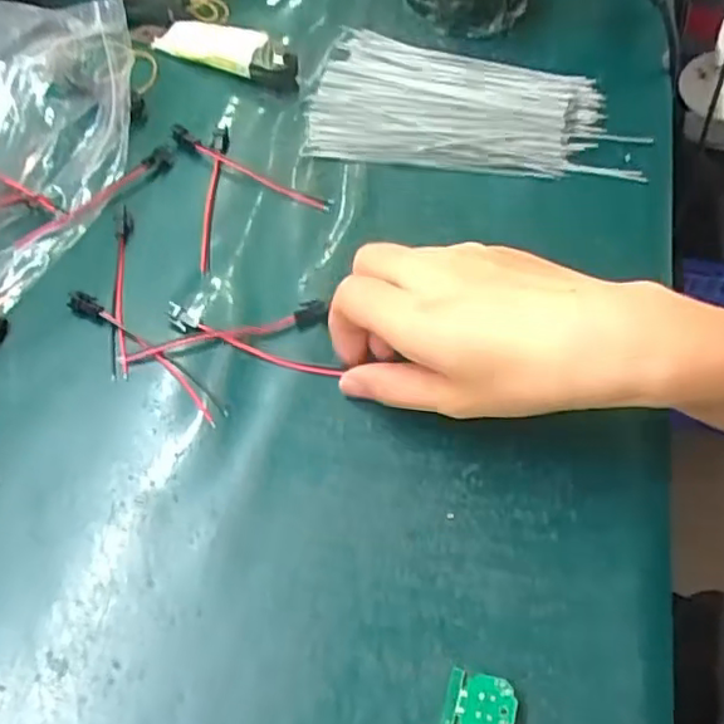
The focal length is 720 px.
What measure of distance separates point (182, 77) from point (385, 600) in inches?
13.21

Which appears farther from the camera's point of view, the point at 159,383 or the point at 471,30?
the point at 471,30

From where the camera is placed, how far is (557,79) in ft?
1.418

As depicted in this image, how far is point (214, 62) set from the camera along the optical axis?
0.441m

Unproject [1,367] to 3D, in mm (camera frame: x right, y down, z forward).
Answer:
(-169, 3, 338)

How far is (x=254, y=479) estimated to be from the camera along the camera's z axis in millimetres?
314

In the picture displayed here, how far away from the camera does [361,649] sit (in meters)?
0.279

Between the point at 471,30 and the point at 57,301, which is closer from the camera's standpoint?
the point at 57,301

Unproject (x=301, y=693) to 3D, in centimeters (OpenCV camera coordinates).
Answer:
(-2.3, 12.4, 27.0)

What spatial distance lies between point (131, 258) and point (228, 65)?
147mm

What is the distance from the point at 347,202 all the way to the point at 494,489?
177 mm

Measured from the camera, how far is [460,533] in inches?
11.96

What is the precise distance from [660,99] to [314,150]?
229mm

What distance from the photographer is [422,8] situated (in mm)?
464

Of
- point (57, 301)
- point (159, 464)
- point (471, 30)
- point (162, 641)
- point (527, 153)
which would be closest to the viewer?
point (162, 641)

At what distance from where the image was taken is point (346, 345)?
329 millimetres

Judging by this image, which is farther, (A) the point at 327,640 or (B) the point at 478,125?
(B) the point at 478,125

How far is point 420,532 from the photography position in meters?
0.304

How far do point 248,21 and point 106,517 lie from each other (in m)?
0.345

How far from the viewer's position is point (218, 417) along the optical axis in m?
0.327

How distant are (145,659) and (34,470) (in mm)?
97

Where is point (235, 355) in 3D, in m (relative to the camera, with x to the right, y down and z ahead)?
(-0.060, -0.003, 0.345)

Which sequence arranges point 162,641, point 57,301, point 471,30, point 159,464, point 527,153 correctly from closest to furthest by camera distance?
1. point 162,641
2. point 159,464
3. point 57,301
4. point 527,153
5. point 471,30
